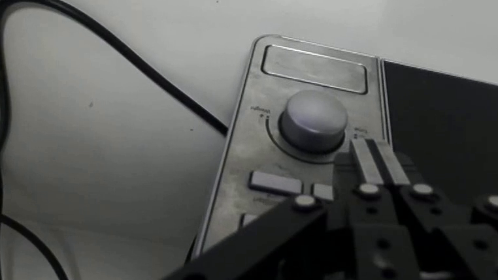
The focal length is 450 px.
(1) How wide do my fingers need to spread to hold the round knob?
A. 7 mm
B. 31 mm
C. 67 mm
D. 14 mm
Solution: B. 31 mm
